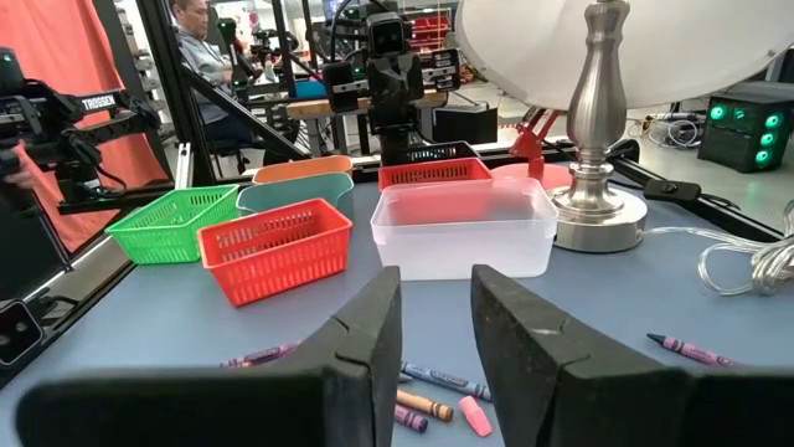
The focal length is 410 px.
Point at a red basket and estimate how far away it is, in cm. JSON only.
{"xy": [277, 248], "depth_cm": 40.0}
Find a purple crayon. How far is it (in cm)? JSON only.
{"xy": [674, 345], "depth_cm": 29.7}
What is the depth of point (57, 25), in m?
2.681
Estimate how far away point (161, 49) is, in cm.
65.0
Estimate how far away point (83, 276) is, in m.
0.486
